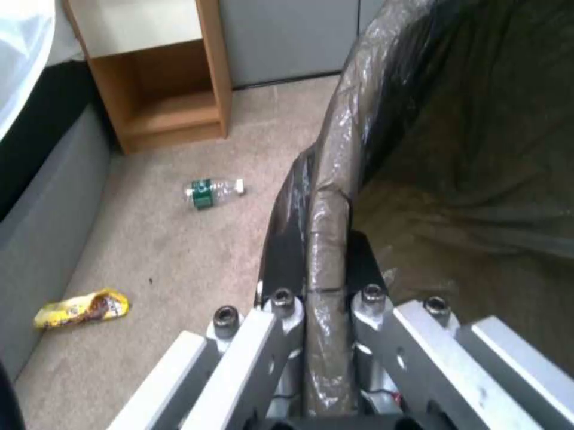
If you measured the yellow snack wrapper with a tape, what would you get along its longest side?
7.8 in.
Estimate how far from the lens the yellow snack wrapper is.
26.6 in.
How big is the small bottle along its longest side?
6.6 in.
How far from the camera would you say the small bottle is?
33.2 in.
